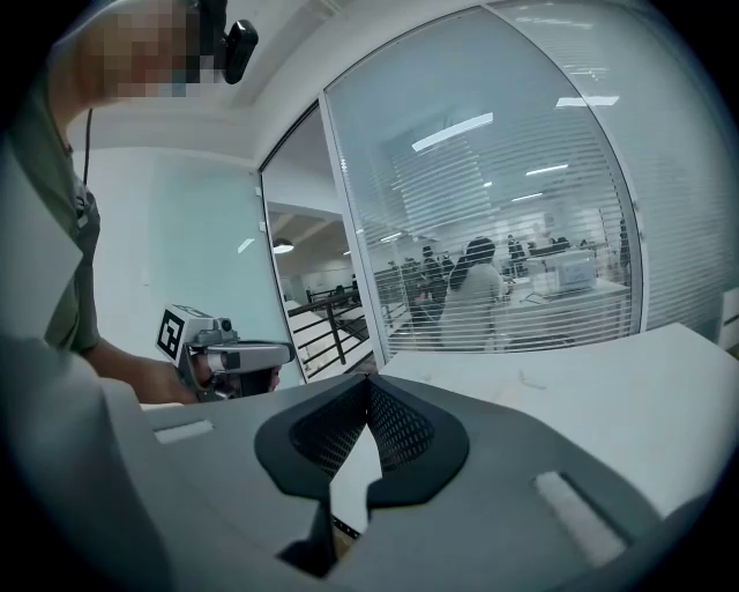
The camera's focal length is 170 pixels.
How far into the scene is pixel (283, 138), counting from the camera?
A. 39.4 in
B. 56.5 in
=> A
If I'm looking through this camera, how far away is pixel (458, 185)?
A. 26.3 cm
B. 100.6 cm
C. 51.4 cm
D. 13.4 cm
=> C
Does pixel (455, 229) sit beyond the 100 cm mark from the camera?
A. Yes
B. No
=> B
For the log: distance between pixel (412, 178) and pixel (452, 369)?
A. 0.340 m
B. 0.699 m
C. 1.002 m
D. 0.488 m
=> B
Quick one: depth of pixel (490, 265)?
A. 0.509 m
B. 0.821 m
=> A
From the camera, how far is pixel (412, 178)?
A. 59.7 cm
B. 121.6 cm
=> A
